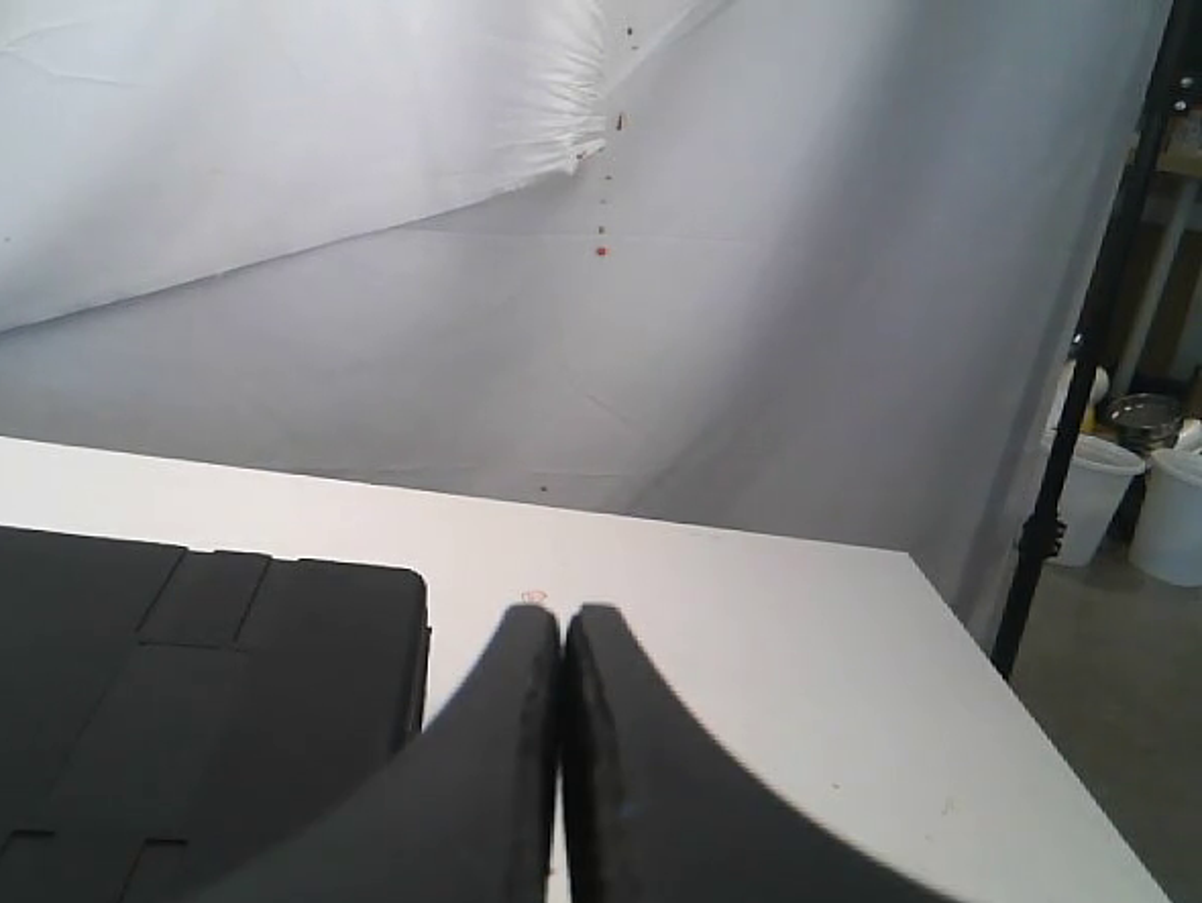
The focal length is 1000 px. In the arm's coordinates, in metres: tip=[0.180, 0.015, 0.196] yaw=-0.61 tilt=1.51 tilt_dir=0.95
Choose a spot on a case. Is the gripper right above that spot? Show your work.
Case: pixel (143, 714)
Going straight down, the gripper lands: below the picture
Error right in the picture: about -0.121 m
Error up in the picture: about 0.201 m
Picture right, in the arm's axes = (cos(yaw), sin(yaw)) = (cos(-0.61), sin(-0.61)) = (0.820, -0.573)
Picture up, in the arm's axes = (-sin(yaw), cos(yaw)) = (0.573, 0.820)
Move = error right * picture right + error up * picture up = -0.121 * (0.820, -0.573) + 0.201 * (0.573, 0.820) = (0.016, 0.234) m
New position = tip + move = (0.180, 0.015) + (0.016, 0.234) = (0.196, 0.249) m
Length of the move = sqrt(0.016^2 + 0.234^2) = 0.235 m
Lined up (within 0.02 m)? 0.235 >= 0.02, so no
